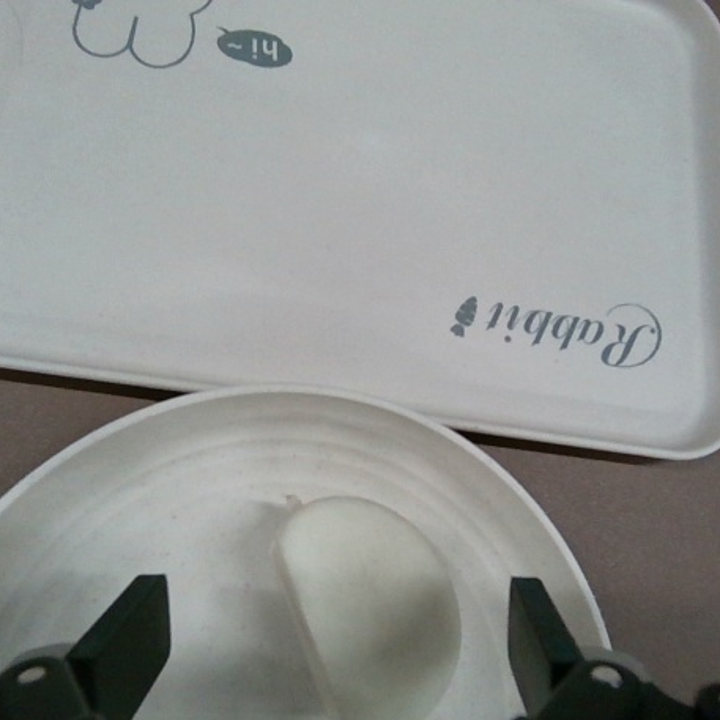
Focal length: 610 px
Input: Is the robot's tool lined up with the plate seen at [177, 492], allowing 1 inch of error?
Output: Nope
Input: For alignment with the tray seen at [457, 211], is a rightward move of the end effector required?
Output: Yep
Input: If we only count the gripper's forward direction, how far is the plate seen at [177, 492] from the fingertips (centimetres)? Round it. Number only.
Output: 2
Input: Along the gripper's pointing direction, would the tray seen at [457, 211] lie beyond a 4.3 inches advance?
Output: Nope
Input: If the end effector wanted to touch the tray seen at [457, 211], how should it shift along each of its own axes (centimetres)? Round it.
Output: right by 4; up by 12; forward by 8
